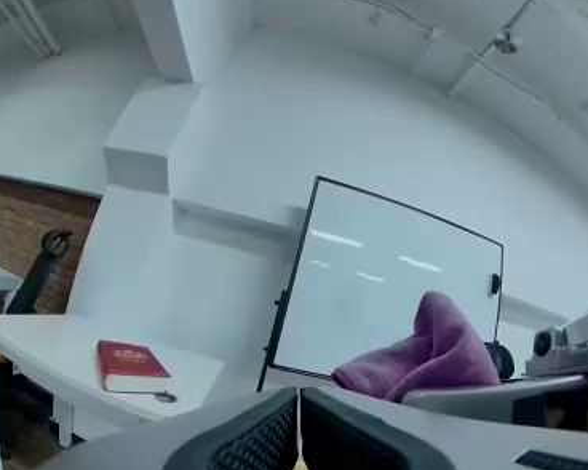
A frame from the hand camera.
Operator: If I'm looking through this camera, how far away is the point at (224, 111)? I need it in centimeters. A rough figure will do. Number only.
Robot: 141
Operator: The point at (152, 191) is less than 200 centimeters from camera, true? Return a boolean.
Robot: true
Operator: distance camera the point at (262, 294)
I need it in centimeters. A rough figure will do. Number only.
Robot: 128
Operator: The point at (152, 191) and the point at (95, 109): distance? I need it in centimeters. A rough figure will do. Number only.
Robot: 99
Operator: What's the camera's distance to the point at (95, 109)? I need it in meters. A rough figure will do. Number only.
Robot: 1.38
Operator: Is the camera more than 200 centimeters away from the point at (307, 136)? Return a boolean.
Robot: false
